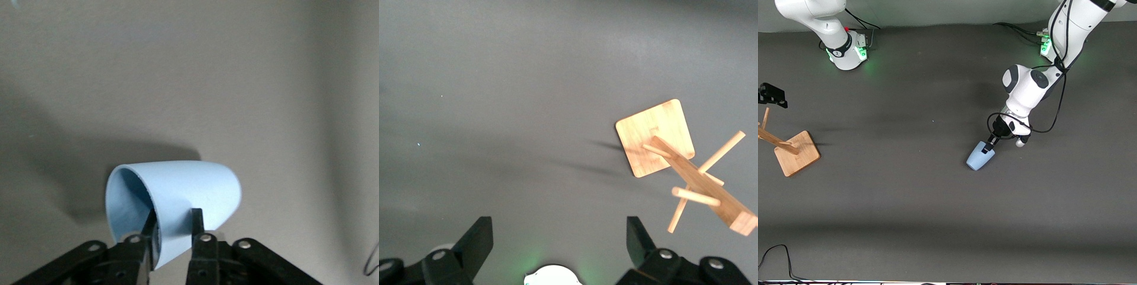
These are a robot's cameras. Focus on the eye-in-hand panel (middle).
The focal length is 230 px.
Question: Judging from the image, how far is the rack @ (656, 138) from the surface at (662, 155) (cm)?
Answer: Approximately 12 cm

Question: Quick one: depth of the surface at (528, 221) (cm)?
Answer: Approximately 65 cm

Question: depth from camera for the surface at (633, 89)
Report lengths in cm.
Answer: Approximately 54 cm

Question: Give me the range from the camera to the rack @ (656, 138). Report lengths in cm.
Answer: Approximately 54 cm

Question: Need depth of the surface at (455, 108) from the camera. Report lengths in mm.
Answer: Approximately 574 mm

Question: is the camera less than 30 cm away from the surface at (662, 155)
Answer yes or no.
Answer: No

